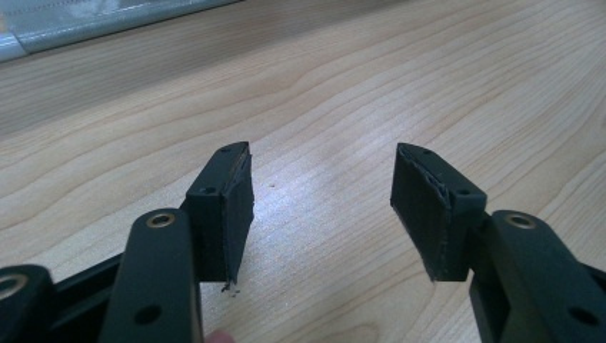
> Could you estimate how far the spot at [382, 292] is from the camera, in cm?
13 cm
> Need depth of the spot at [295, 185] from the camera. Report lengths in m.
0.15 m
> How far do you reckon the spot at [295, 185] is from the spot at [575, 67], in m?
0.25 m
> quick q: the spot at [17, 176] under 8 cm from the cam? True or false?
False
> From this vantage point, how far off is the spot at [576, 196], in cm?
18 cm
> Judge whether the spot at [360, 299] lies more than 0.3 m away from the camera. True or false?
False
